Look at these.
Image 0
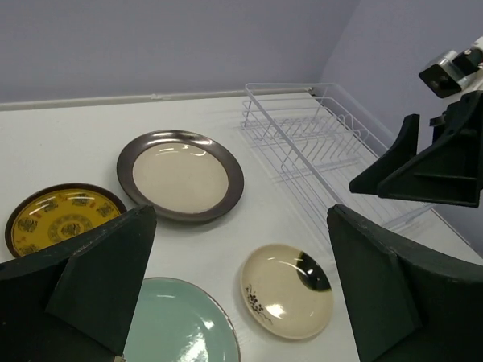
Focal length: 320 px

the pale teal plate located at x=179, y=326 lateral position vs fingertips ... 0.09 m left
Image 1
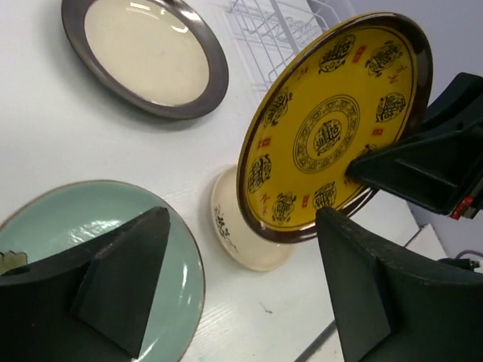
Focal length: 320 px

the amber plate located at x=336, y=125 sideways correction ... 0.06 m right
